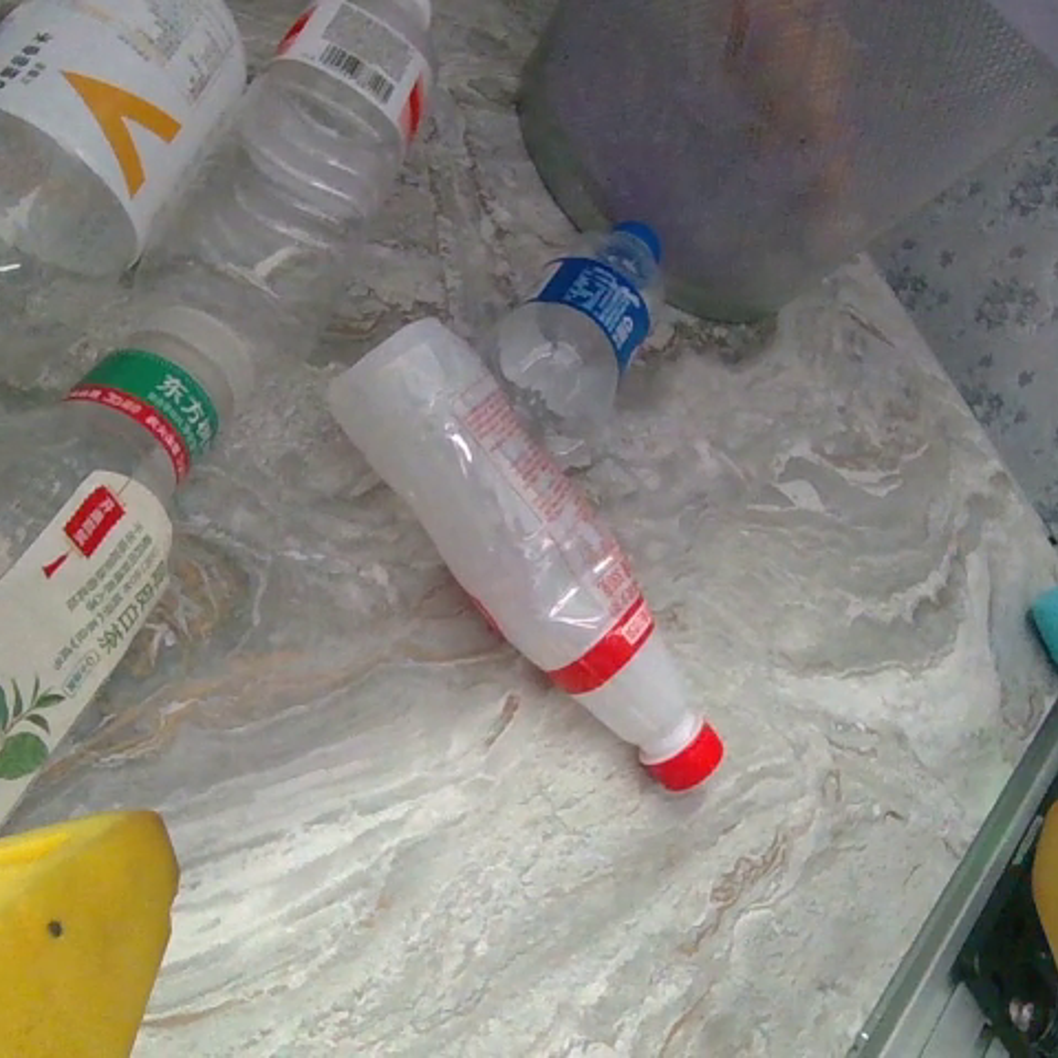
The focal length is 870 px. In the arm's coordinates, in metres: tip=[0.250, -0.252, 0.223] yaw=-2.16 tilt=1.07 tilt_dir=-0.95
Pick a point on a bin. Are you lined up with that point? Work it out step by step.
Bin: at (799, 133)
Spot straight below the gripper: (205, 956)
Error right in the image ≈ 0.151 m
Error up in the image ≈ 0.321 m
Image right, in the arm's axes = (cos(yaw), sin(yaw)) = (cos(-2.16), sin(-2.16)) = (-0.556, -0.831)
Image up, in the arm's axes = (-sin(yaw), cos(yaw)) = (0.831, -0.556)
Move = error right × image right + error up × image up = 0.151 × (-0.556, -0.831) + 0.321 × (0.831, -0.556) = (0.183, -0.304) m
Target = tip + move = (0.250, -0.252) + (0.183, -0.304) = (0.433, -0.556) m
Length of the move = √(0.183² + (-0.304)²) = 0.355 m
Lined up (within 0.02 m)? 0.355 ≥ 0.02, so no
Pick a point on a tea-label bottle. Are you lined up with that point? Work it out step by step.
Tea-label bottle: at (27, 596)
Spot straight below the gripper: (205, 956)
Error right in the image ≈ -0.068 m
Error up in the image ≈ 0.071 m
Image right, in the arm's axes = (cos(yaw), sin(yaw)) = (cos(-2.16), sin(-2.16)) = (-0.556, -0.831)
Image up, in the arm's axes = (-sin(yaw), cos(yaw)) = (0.831, -0.556)
Move = error right × image right + error up × image up = -0.068 × (-0.556, -0.831) + 0.071 × (0.831, -0.556) = (0.097, 0.017) m
Target = tip + move = (0.250, -0.252) + (0.097, 0.017) = (0.347, -0.235) m
Length of the move = √(0.097² + 0.017²) = 0.098 m
Lined up (within 0.02 m)? 0.098 ≥ 0.02, so no
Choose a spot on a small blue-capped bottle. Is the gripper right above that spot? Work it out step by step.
Small blue-capped bottle: at (578, 331)
Spot straight below the gripper: (205, 956)
Error right in the image ≈ 0.087 m
Error up in the image ≈ 0.234 m
Image right, in the arm's axes = (cos(yaw), sin(yaw)) = (cos(-2.16), sin(-2.16)) = (-0.556, -0.831)
Image up, in the arm's axes = (-sin(yaw), cos(yaw)) = (0.831, -0.556)
Move = error right × image right + error up × image up = 0.087 × (-0.556, -0.831) + 0.234 × (0.831, -0.556) = (0.146, -0.202) m
Target = tip + move = (0.250, -0.252) + (0.146, -0.202) = (0.396, -0.454) m
Length of the move = √(0.146² + (-0.202)²) = 0.249 m
Lined up (within 0.02 m)? 0.249 ≥ 0.02, so no
